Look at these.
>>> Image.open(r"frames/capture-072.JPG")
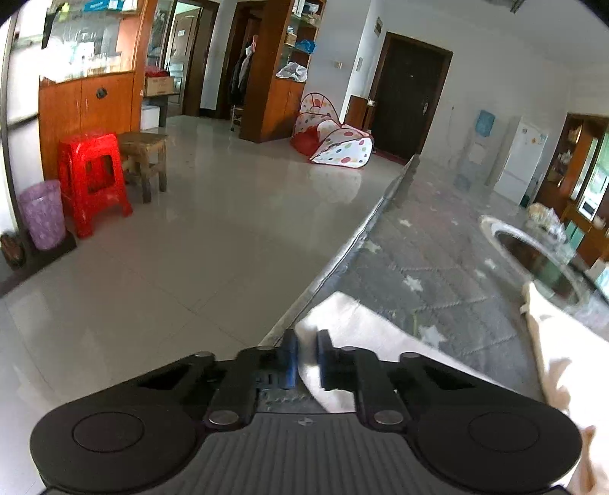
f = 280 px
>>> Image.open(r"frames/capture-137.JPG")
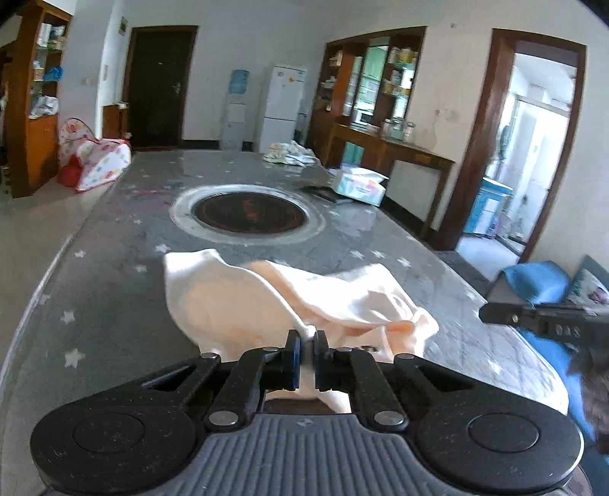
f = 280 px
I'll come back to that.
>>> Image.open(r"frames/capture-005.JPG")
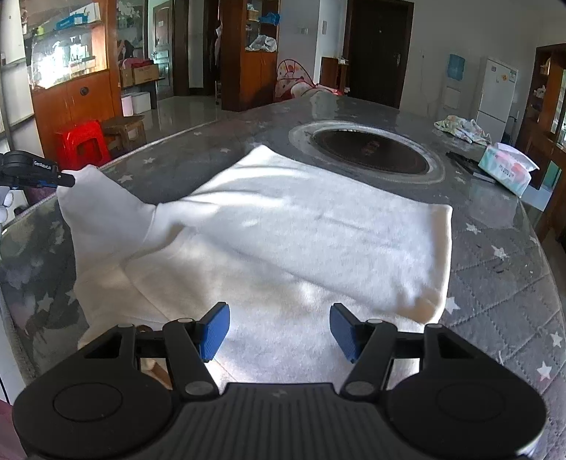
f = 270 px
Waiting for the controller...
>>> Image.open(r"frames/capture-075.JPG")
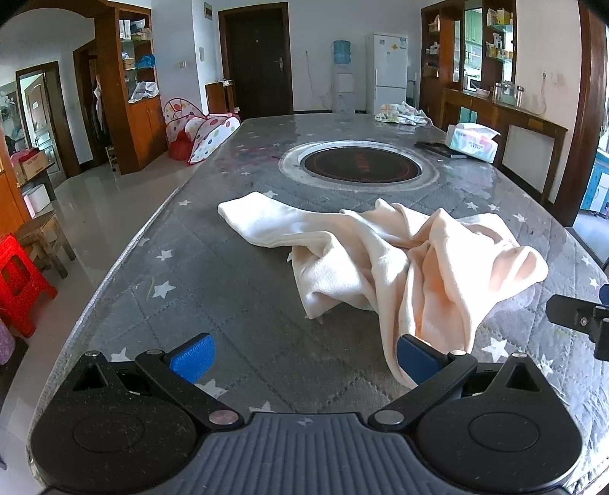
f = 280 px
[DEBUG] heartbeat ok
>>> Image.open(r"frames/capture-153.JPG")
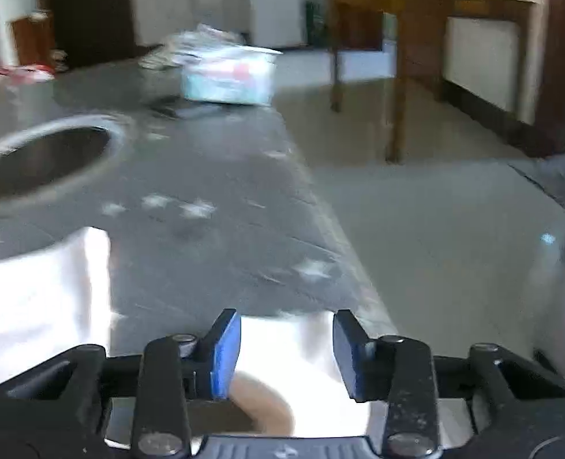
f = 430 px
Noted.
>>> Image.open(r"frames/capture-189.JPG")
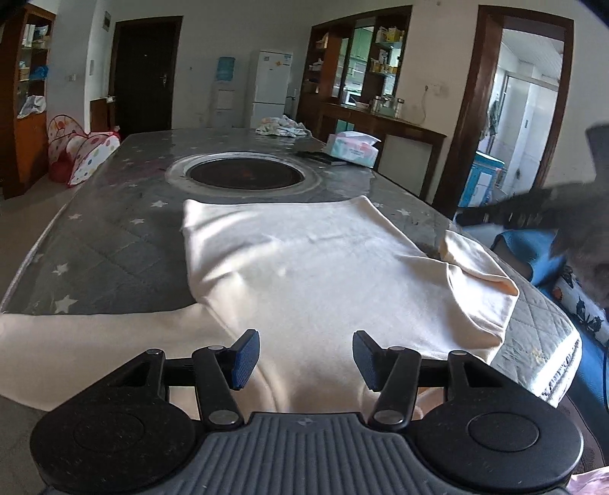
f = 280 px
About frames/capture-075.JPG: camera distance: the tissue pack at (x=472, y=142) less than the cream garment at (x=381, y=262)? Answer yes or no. No.
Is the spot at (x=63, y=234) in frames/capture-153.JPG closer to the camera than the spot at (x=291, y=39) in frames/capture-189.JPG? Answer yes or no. Yes.
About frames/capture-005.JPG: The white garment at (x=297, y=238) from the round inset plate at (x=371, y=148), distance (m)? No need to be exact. Roughly 0.3 metres.
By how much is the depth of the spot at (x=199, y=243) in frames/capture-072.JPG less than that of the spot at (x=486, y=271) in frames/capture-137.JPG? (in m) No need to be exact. 0.8 metres.
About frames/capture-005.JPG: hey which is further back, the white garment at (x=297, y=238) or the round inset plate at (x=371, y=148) The round inset plate.
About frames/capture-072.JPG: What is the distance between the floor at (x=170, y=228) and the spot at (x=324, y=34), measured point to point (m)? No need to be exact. Roughly 3.2 metres.
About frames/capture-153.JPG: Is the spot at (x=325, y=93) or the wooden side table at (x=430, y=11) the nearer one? The wooden side table at (x=430, y=11).
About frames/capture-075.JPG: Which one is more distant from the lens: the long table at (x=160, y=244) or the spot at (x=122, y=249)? The spot at (x=122, y=249).
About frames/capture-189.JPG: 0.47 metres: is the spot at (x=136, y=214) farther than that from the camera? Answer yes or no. No.
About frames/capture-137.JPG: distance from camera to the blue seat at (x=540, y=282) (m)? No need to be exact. Roughly 0.9 metres.
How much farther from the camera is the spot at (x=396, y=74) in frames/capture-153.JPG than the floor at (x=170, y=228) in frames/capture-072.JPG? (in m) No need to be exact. 0.3 metres.
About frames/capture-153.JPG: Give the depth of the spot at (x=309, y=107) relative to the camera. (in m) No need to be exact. Roughly 2.6 metres.
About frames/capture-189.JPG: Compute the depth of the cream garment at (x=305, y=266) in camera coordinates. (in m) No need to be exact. Roughly 0.3 metres.
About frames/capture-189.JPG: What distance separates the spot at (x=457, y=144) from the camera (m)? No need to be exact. Roughly 1.9 metres.
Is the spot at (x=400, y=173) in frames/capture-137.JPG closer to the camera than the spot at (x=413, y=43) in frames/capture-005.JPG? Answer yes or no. Yes.
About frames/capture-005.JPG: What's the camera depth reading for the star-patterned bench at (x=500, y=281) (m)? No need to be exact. Roughly 0.2 metres.
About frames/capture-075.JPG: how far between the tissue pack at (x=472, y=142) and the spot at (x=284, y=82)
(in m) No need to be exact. Roughly 4.2 metres.
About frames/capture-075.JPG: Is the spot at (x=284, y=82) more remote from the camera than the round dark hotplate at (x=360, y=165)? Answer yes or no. Yes.
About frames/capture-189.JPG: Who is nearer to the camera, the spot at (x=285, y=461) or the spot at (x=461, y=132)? The spot at (x=285, y=461).
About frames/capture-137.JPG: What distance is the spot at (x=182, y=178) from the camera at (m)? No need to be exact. Roughly 0.7 metres.
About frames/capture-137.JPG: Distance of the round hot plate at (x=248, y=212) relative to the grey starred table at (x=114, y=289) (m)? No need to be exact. Roughly 0.3 metres.
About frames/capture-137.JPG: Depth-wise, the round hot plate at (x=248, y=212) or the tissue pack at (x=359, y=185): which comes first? The round hot plate.
